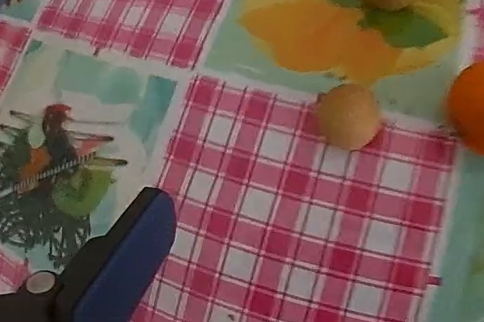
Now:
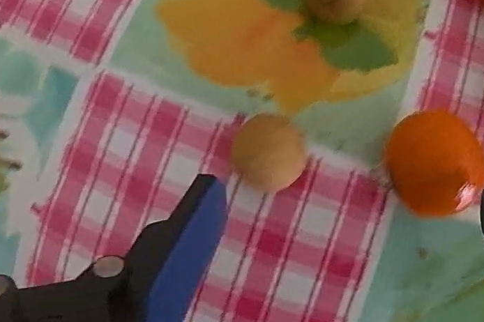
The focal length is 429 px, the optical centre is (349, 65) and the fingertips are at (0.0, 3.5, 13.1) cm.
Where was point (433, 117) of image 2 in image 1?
out of view
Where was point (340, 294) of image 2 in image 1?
[423, 240]
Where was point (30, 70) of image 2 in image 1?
[131, 82]
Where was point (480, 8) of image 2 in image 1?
out of view
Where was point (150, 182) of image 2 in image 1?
[248, 158]
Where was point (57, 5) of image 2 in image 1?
[150, 29]
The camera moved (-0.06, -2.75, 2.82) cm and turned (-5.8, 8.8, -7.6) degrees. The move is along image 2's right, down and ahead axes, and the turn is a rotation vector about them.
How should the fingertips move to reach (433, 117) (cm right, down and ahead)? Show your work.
In image 1: out of view, so can't triangulate
Estimated depth ~ 13.3 cm
Right of the camera = (x - centre x) * depth / focal length = (433 - 349) * 13.3 / 429 = 2.6 cm
Down from the camera = (y - centre y) * depth / focal length = (117 - 65) * 13.3 / 429 = 1.6 cm
From the fingertips = (right, down, depth) - fingertips = (2.6, 1.6, 13.3) - (0.0, 3.5, 13.1) = (2.6, -1.9, 0.2) cm
Between the fingers? maybe
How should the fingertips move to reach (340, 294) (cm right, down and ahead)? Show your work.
In image 1: (423, 240)
Lens distortion: too large to triangulate
Estimated depth ~ 13.6 cm
Right of the camera ~ -0.3 cm
Down from the camera ~ 8.1 cm
From the fingertips = (right, down, depth) - fingertips = (-0.3, 8.1, 13.6) - (0.0, 3.5, 13.1) = (-0.3, 4.6, 0.5) cm
Between the fingers? no
